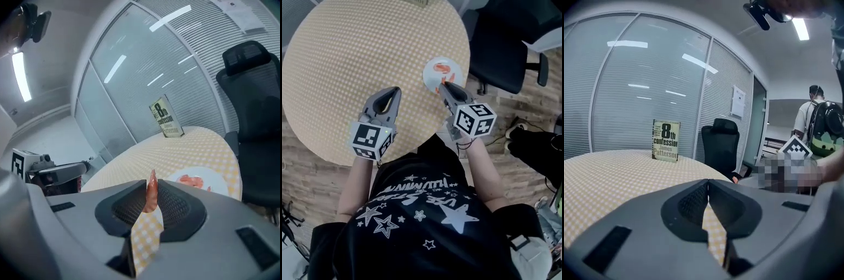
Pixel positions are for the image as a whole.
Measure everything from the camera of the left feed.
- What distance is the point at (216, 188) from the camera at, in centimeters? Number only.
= 10.0
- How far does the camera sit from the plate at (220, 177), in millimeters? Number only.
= 112
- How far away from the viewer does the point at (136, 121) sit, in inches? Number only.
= 41.6
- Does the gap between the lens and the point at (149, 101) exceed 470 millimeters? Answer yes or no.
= yes
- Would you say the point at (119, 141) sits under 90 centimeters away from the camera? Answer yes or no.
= no
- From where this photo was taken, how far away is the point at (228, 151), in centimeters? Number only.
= 15.0
